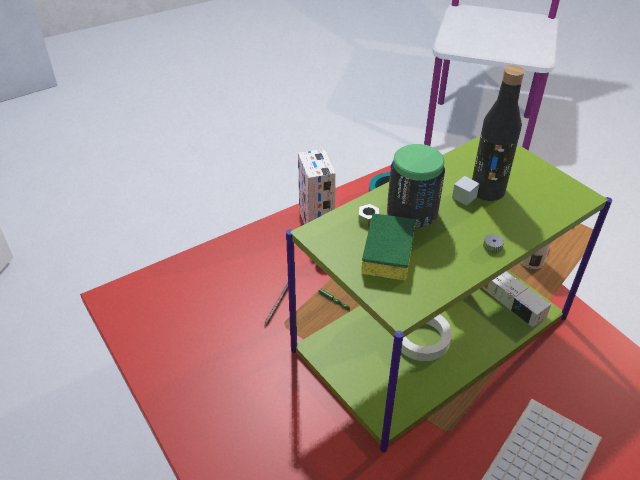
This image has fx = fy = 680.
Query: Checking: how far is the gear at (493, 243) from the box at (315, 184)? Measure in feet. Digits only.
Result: 1.6
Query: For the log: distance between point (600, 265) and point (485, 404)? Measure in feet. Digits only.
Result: 4.3
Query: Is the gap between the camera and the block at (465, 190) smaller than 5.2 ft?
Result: Yep.
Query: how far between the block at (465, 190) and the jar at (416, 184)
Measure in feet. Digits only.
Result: 0.4
